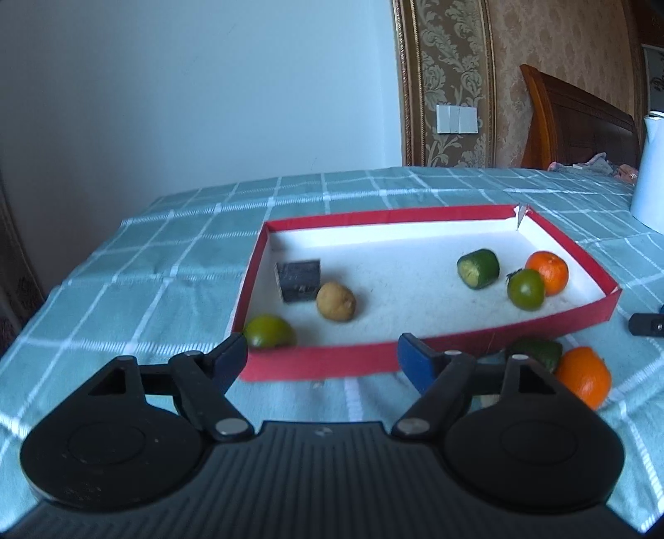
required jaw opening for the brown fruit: 1.2 inches
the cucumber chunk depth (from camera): 9.3 inches
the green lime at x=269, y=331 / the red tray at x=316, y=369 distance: 1.4 inches
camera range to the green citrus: 8.1 inches
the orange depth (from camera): 8.5 inches
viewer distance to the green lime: 7.2 inches
